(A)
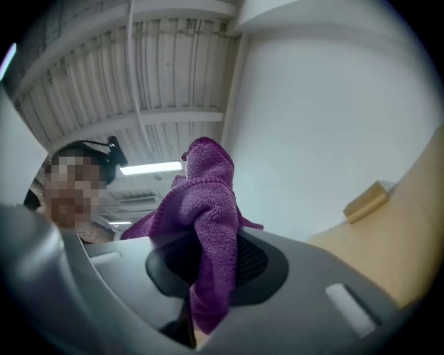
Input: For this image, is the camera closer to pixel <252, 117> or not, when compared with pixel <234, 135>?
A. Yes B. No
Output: A. Yes
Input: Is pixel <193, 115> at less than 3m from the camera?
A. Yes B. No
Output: A. Yes
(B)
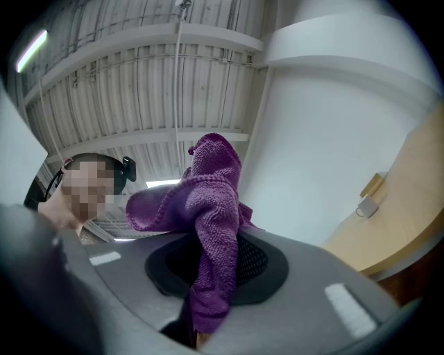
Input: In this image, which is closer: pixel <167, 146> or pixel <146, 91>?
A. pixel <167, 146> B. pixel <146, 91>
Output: B. pixel <146, 91>
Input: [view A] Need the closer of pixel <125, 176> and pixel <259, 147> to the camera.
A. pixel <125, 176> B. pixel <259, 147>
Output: B. pixel <259, 147>
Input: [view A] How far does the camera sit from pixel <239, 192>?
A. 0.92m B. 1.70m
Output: B. 1.70m
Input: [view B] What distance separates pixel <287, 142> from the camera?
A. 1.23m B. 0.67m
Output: A. 1.23m
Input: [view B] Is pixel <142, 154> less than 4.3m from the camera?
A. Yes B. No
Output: A. Yes
